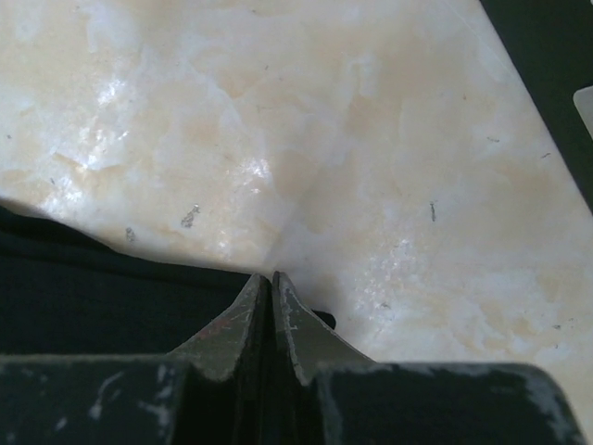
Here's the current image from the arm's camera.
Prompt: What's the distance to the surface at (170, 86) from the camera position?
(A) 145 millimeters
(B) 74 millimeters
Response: A

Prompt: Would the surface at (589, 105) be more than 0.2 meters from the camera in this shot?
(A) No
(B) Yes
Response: A

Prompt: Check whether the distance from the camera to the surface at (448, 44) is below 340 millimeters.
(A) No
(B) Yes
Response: B

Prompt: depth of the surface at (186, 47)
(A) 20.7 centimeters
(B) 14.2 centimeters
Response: B

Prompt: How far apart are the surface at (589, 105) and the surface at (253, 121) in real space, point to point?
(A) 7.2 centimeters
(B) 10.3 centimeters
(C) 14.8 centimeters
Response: B

